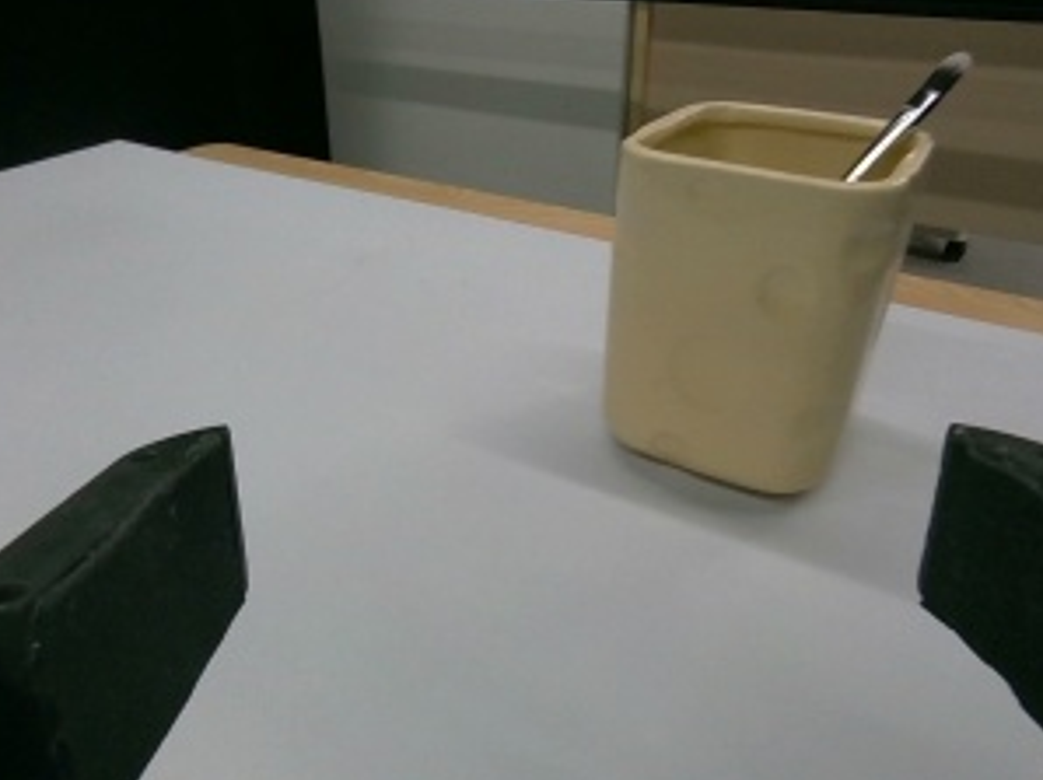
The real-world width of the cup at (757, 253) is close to 8.1 centimetres.
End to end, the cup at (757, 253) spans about 12.9 centimetres.
